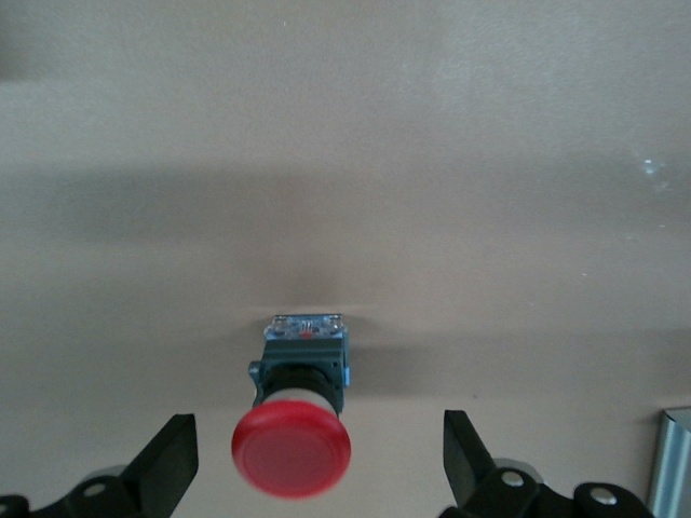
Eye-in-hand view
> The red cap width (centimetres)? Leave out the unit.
3.8
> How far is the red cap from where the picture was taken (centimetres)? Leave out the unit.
13.2
